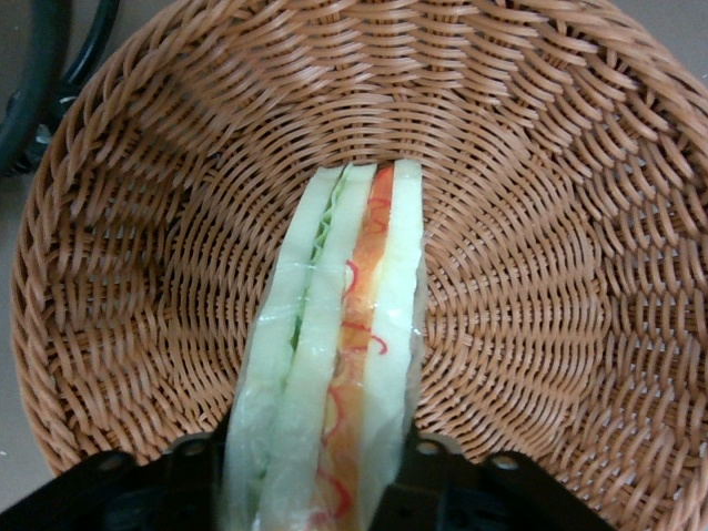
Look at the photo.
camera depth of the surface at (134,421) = 198 mm.
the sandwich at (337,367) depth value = 122 mm.
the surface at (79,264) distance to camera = 178 mm.
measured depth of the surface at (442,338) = 204 mm.
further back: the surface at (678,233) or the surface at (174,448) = The surface at (678,233).
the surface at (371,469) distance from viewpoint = 110 mm.
